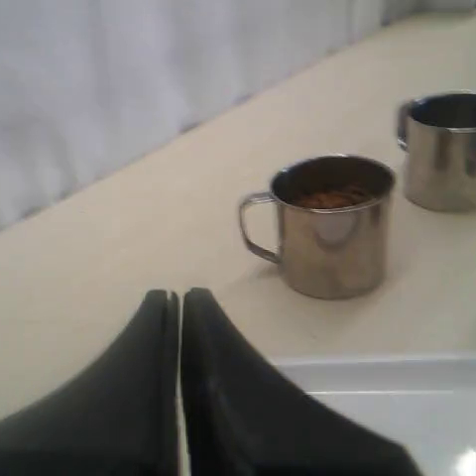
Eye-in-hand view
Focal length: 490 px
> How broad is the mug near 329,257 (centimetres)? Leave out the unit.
10.8
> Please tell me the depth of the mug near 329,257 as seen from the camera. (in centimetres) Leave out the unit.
35.5
